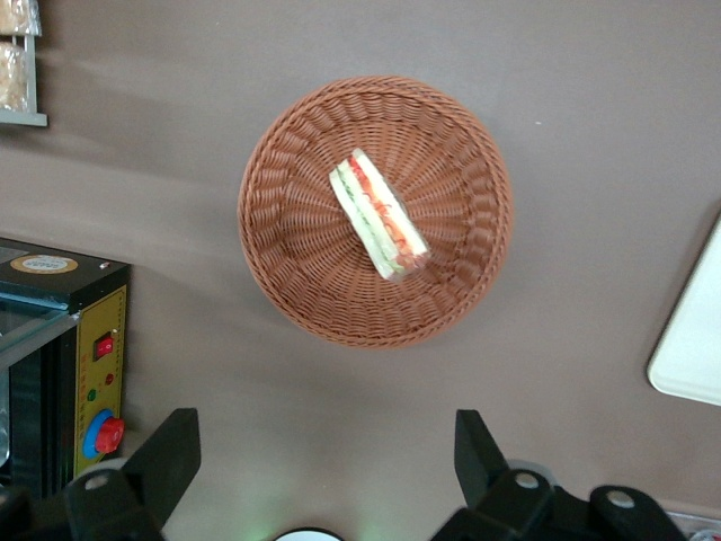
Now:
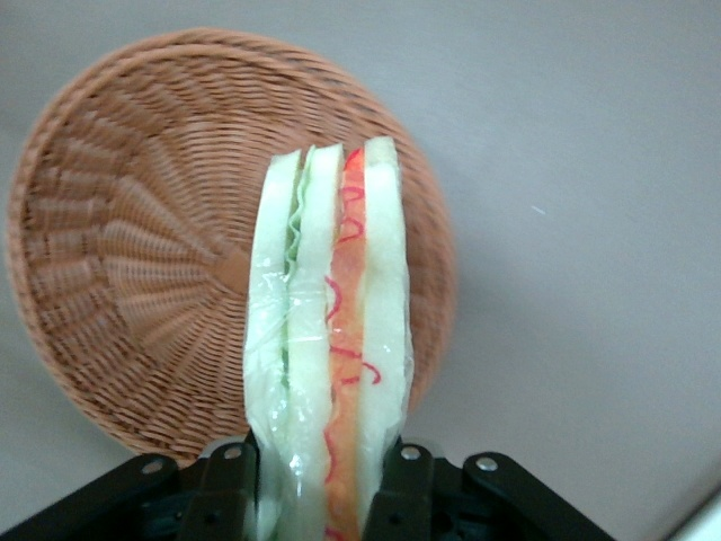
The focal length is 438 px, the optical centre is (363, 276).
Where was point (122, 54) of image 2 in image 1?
[289, 111]
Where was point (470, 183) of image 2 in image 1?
[492, 120]
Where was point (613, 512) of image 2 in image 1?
[639, 293]
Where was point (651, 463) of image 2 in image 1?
[652, 254]
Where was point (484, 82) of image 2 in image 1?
[483, 59]
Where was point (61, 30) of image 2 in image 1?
[225, 112]
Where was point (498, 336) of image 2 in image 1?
[536, 206]
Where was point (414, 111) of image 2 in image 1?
[447, 89]
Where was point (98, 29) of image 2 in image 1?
[247, 103]
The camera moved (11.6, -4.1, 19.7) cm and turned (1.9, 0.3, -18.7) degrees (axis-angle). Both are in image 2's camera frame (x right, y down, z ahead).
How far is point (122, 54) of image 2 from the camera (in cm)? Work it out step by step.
Same point in image 1: (289, 111)
Lens distortion: small
With the camera's turn undone = (289, 111) rotated by (-1.9, -0.3, 18.7) degrees = (341, 112)
Shift in x = 341 - 122 = 219 px
Pixels from centre = 341 - 363 = -22 px
Depth = (focal length × move right - pixels from centre × move ahead) / shift = (438 × 11.6 - (-22) × 19.7) / 219 = (5080.8 - (-433.4)) / 219 = 5514.2 / 219 = 25.2 cm
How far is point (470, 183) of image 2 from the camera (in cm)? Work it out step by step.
Same point in image 1: (492, 120)
Lens distortion: small
With the camera's turn undone = (492, 120) rotated by (-1.9, -0.3, 18.7) degrees = (529, 185)
Shift in x = 529 - 470 = 59 px
Pixels from centre = 529 - 363 = 166 px
Depth = (focal length × move right - pixels from centre × move ahead) / shift = (438 × 11.6 - 166 × 19.7) / 59 = (5080.8 - 3270.2) / 59 = 1810.6 / 59 = 30.7 cm
